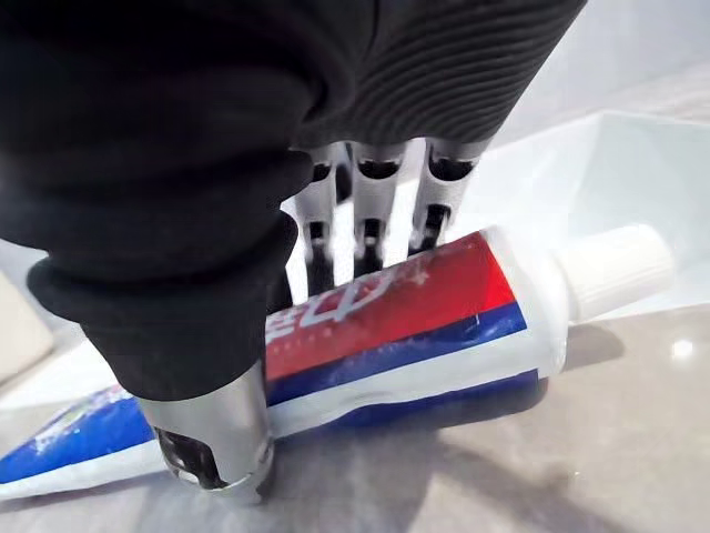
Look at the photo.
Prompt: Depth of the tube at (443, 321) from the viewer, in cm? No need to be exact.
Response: ~10 cm

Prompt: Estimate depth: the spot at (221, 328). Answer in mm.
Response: ~66 mm

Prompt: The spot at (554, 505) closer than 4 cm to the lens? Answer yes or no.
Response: no

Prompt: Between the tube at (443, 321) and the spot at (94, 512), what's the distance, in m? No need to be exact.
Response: ~0.15 m

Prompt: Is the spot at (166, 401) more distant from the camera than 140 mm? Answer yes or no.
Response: no

